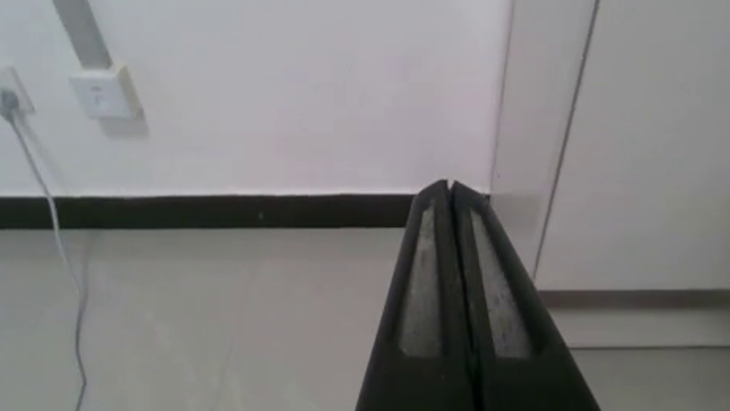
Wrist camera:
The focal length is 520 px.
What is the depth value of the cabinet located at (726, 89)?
Roughly 408mm from the viewpoint.
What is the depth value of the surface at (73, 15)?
Roughly 645mm from the viewpoint.
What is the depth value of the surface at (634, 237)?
Roughly 520mm from the viewpoint.
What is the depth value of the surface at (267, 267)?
Roughly 789mm from the viewpoint.
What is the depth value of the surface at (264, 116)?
Roughly 730mm from the viewpoint.
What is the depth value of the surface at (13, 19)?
Roughly 665mm from the viewpoint.
